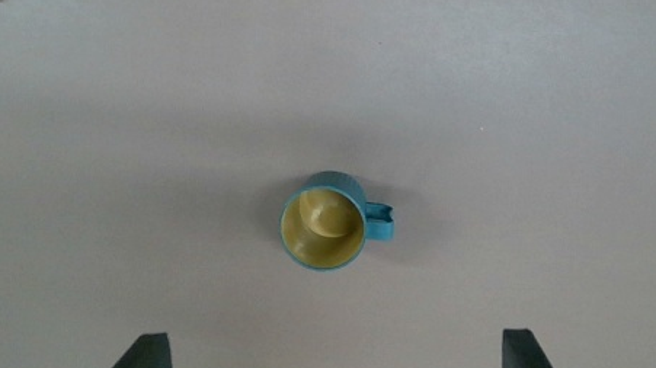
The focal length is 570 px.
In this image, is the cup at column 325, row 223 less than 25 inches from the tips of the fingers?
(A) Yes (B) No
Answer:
(A) Yes
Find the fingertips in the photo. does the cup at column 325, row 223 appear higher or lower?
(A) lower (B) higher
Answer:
(B) higher
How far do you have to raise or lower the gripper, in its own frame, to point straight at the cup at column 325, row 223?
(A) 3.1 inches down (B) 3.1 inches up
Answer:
(A) 3.1 inches down
